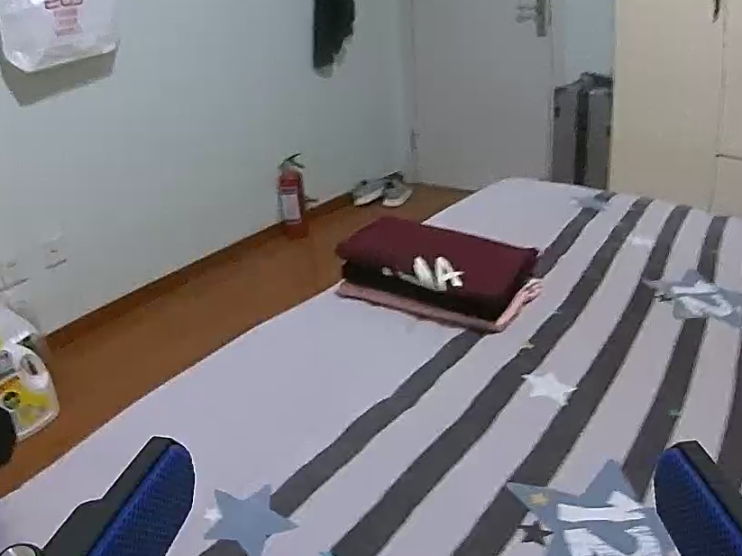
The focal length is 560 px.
### Where should a robot be, right or left of the detergent bottle seen at (16, 378), to pull it away from the side edge of the picture it's nearest?
A: left
B: right
B: right

### If the fire extinguisher seen at (292, 175) shifted slightly left in the frame, would the horizontal distance between the fire extinguisher seen at (292, 175) and the detergent bottle seen at (16, 378) shrink?
A: no
B: yes
B: yes

### If the two objects were actually the same size, which would look bigger in the image, the detergent bottle seen at (16, 378) or the fire extinguisher seen at (292, 175)?
A: the detergent bottle
B: the fire extinguisher
A: the detergent bottle

